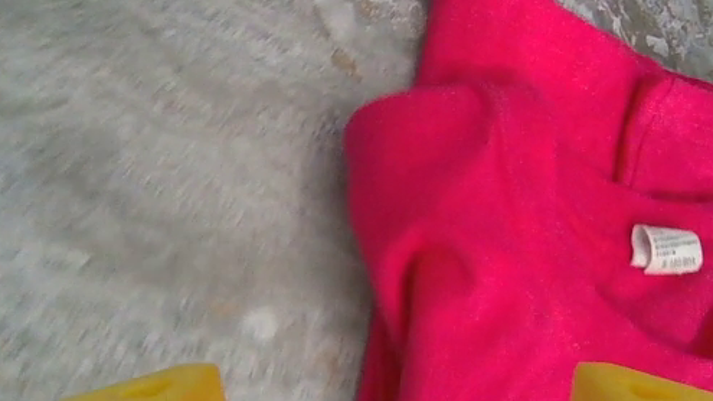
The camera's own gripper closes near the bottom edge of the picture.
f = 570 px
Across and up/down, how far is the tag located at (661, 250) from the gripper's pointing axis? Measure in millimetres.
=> Right by 105 millimetres, down by 48 millimetres.
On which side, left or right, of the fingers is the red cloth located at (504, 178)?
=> Right.
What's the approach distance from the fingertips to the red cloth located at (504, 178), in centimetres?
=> 8.9 centimetres.
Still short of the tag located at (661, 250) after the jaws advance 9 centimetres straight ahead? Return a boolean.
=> True
